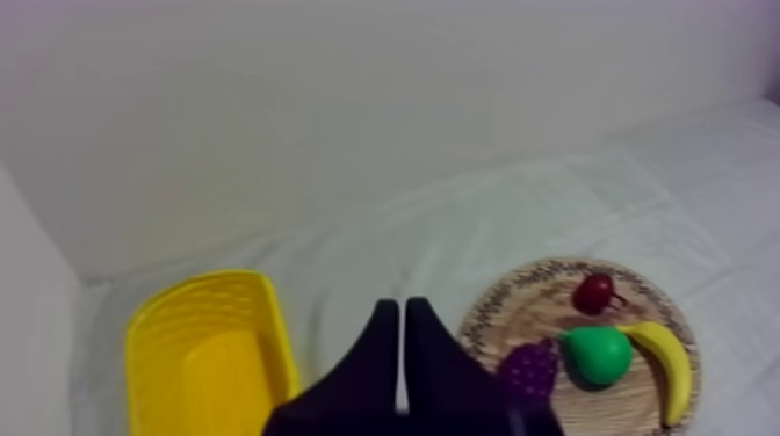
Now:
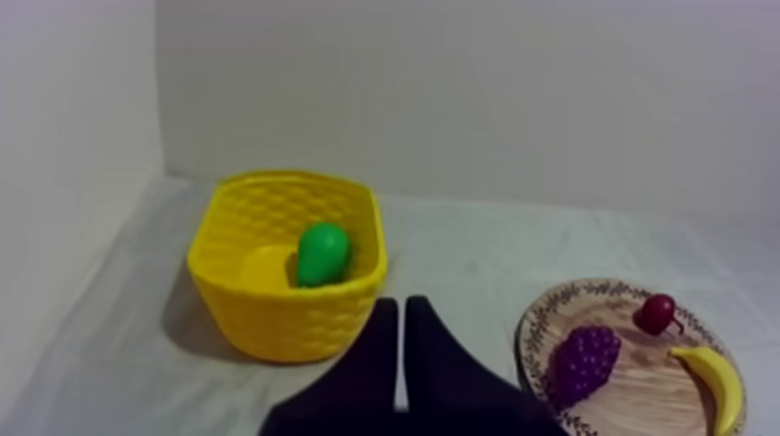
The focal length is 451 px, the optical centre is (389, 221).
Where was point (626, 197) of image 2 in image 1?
[541, 139]
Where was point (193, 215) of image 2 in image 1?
[121, 327]
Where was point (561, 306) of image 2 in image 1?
[494, 316]
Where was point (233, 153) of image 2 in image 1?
[132, 245]
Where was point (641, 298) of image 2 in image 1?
[578, 274]
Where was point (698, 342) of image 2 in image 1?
[644, 308]
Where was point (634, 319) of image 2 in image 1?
[573, 302]
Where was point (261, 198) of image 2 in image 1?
[171, 313]
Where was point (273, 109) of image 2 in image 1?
[148, 195]
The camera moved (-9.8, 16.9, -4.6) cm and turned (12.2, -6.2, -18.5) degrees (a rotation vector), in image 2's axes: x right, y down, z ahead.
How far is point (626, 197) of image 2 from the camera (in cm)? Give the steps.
Same point in image 1: (541, 139)
Lens distortion: too large to triangulate
Estimated depth ≈ 80.1 cm
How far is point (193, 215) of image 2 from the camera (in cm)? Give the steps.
Same point in image 1: (121, 327)
Lens distortion: too large to triangulate
Estimated depth ≈ 64.5 cm
